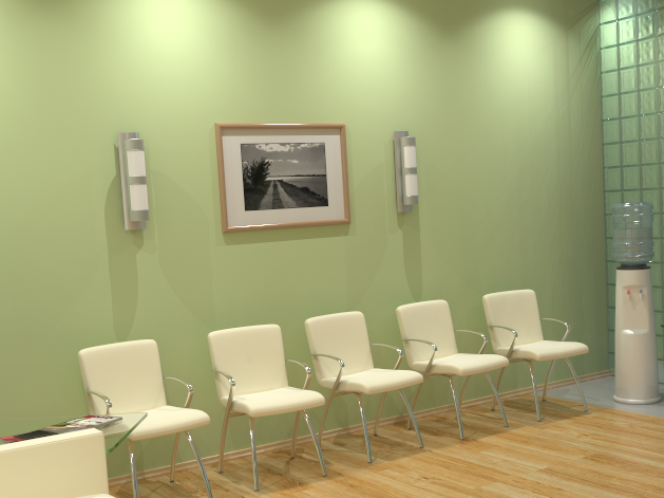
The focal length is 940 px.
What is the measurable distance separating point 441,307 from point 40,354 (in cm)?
289

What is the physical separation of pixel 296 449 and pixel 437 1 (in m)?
3.42

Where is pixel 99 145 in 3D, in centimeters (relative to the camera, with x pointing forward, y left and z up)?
(561, 138, 61)

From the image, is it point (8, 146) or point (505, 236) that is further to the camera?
point (505, 236)

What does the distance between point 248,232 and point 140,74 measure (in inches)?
47.1

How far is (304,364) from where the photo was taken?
19.0 feet

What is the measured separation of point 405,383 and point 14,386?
237cm

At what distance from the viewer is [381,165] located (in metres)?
6.75

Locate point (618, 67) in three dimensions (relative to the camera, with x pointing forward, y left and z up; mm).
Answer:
(7822, -2375, 1504)

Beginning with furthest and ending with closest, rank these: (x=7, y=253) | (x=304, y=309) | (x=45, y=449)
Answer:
(x=304, y=309)
(x=7, y=253)
(x=45, y=449)

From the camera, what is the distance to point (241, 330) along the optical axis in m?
5.91

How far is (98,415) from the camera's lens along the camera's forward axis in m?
4.80

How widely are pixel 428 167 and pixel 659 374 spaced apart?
2660mm

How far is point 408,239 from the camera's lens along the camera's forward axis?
6883 mm

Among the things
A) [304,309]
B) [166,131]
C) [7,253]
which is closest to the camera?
[7,253]

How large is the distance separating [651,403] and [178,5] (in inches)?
173

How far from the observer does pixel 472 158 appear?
7223 mm

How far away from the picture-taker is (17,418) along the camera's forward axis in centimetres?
534

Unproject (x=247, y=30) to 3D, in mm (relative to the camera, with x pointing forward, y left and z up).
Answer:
(6148, 546, 1413)

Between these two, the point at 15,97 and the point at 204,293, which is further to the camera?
the point at 204,293

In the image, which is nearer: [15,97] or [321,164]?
[15,97]

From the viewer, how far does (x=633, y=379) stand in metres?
6.96

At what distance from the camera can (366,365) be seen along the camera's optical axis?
6.39 metres
